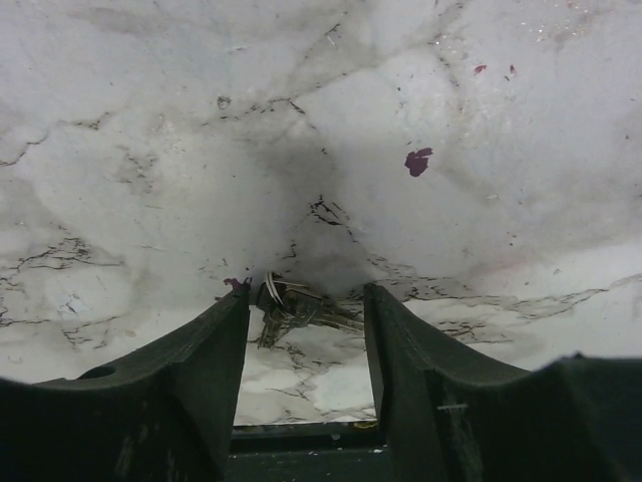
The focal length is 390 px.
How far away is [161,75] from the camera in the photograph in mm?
107

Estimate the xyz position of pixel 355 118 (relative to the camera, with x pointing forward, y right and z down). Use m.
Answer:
(0.115, 0.009, -0.036)

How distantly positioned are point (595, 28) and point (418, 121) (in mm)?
50

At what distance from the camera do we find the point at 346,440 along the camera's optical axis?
21.9 cm

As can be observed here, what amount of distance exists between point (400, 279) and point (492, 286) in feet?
0.119

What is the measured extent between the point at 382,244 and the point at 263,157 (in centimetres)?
5.1

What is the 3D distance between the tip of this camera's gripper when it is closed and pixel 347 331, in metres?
0.028

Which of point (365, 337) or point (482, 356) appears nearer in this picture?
point (482, 356)

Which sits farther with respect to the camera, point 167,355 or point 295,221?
point 295,221

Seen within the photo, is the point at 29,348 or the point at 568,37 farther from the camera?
the point at 29,348

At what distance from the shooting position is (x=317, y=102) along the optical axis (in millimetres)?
112

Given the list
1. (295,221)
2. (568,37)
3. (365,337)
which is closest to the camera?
(568,37)

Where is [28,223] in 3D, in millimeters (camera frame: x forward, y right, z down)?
(133, -101, -7)

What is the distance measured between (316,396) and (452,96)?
145 mm

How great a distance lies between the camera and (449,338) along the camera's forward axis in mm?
93

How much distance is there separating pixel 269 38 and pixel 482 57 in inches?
2.26

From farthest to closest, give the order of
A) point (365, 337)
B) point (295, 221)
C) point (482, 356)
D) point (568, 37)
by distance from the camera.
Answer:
point (365, 337)
point (295, 221)
point (568, 37)
point (482, 356)

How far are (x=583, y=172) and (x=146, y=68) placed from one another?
0.445ft

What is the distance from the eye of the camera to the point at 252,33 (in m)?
0.102

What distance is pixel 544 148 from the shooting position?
121 millimetres

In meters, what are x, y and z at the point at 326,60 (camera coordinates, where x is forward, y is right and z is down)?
(0.106, 0.001, -0.049)

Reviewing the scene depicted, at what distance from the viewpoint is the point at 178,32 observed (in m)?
0.101

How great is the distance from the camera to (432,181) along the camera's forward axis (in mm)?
126

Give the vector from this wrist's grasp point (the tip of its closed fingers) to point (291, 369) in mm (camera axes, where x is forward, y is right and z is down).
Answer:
(28, -9, 37)

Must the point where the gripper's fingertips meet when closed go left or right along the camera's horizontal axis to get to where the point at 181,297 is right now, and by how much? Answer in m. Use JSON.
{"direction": "left", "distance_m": 0.050}

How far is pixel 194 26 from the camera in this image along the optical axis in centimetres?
10.1

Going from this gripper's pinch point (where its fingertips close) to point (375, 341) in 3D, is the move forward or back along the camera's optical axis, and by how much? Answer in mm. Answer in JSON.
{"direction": "back", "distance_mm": 33}
